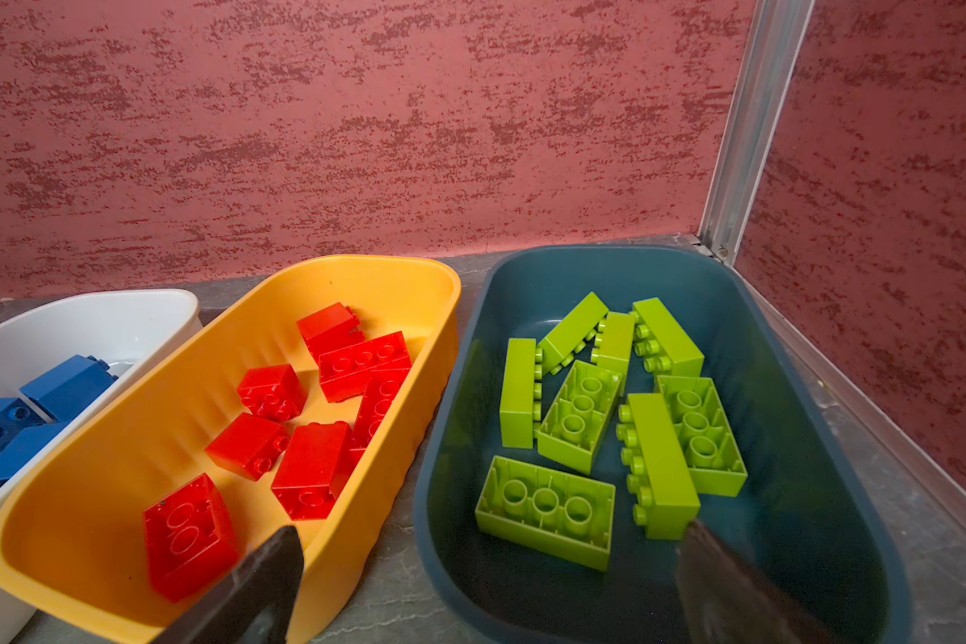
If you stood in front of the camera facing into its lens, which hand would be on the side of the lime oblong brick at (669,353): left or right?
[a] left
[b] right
a
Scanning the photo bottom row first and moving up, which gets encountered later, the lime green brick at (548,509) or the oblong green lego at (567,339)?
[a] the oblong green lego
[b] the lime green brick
a
